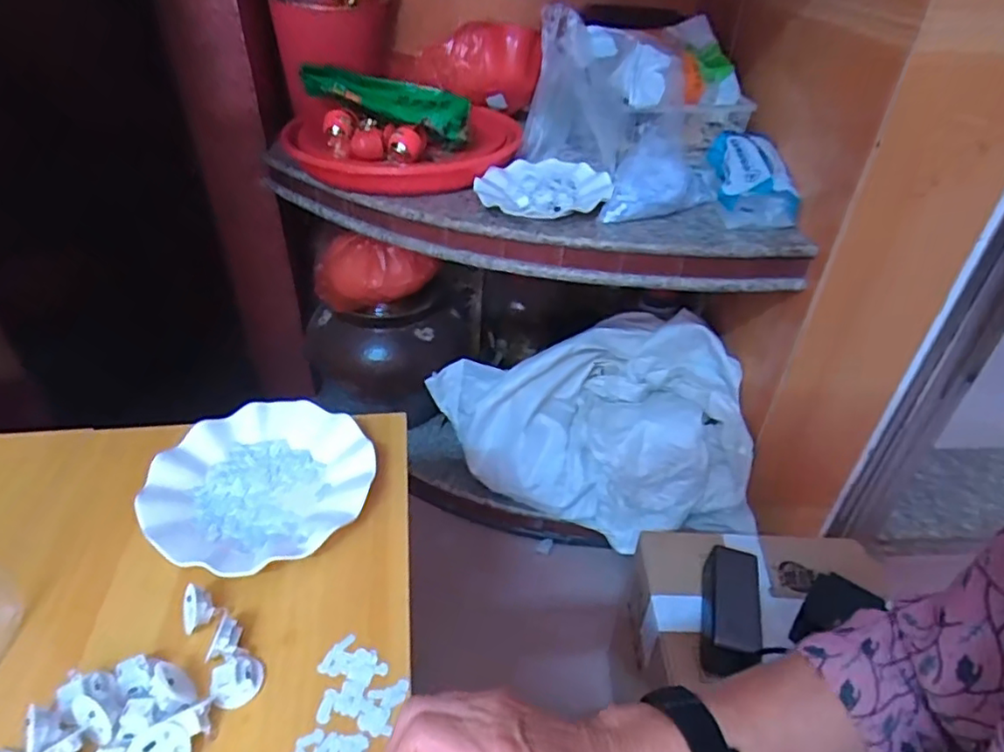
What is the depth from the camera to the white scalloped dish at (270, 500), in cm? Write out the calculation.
Opposite edges: (141, 531), (373, 444)
True size parallel to the image plane ≈ 21.2 cm
Apparent size = √((373 - 141)² + (531 - 444)²) = 248 px
Focal length ≈ 610 px
Depth = focal length × true size / apparent size = 610 × 21.2 / 248 = 52.1 cm
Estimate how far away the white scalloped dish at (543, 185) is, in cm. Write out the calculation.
Opposite edges: (473, 189), (613, 189)
True size parallel to the image plane ≈ 19.9 cm
Apparent size = 613 - 473 = 140 px
Depth = focal length × true size / apparent size = 610 × 19.9 / 140 = 86.7 cm
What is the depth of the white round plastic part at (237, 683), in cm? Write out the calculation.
Opposite edges: (237, 649), (237, 708)
True size parallel to the image plane ≈ 3.9 cm
Apparent size = 708 - 649 = 59 px
Depth = focal length × true size / apparent size = 610 × 3.9 / 59 = 40.3 cm
